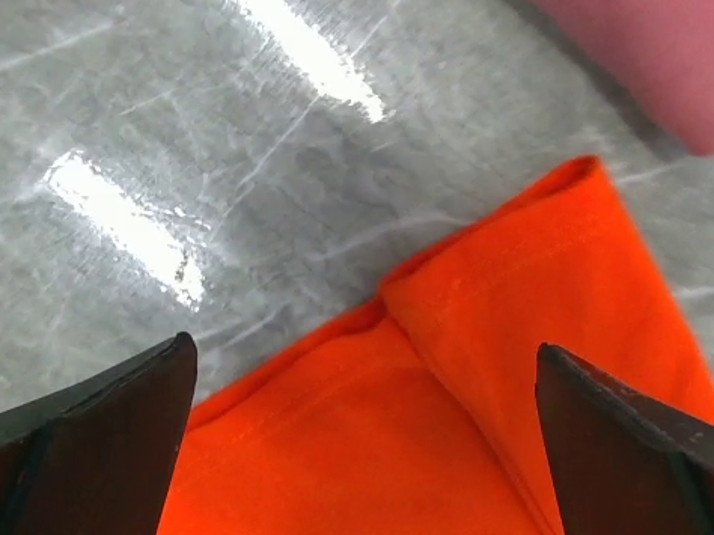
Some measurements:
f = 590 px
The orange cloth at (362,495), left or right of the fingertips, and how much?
0.4 centimeters left
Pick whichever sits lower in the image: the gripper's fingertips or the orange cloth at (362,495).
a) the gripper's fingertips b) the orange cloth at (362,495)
b
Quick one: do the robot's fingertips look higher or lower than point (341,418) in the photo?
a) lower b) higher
b
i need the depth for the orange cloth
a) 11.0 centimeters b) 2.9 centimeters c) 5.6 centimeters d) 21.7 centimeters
d
